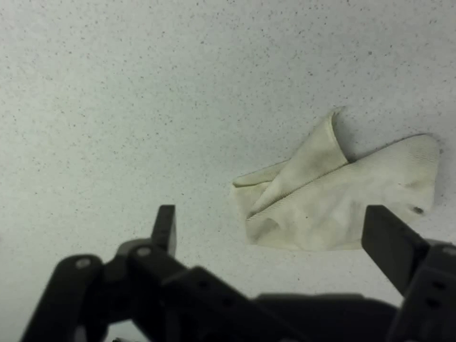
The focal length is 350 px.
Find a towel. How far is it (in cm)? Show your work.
Location: (303, 198)
Edges: (245, 229), (430, 137)
Span in the image = √((430 − 245)² + (229 − 137)²) = 207 px
Real span ≈ 21.4 cm
Distance = focal length × real span ÷ span in the image = 350 × 21.4 ÷ 207 = 36.2 cm
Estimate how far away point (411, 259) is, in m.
0.125
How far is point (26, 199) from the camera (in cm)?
42.9
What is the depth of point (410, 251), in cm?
12.5
